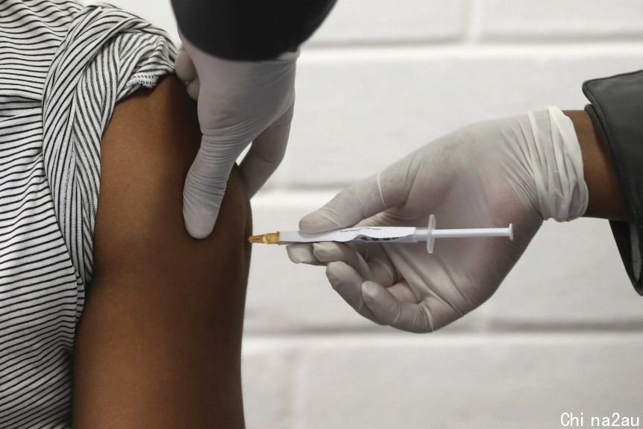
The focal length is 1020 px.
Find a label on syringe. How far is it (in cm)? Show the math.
Pixel: (353, 235)
Opposite edges: (279, 236), (415, 230)
Size in the image = √((415 - 279)² + (236 - 230)²) = 136 px
Real size ≈ 7.1 cm
Depth = focal length × real size / size in the image = 1020 × 7.1 / 136 = 53.2 cm
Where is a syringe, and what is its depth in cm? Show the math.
Pixel: (383, 235)
Opposite edges: (248, 239), (512, 230)
Size in the image = √((512 - 248)² + (239 - 230)²) = 264 px
Real size ≈ 13.8 cm
Depth = focal length × real size / size in the image = 1020 × 13.8 / 264 = 53.3 cm
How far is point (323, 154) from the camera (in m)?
0.760
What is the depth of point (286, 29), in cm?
41.6
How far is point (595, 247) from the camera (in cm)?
77.3
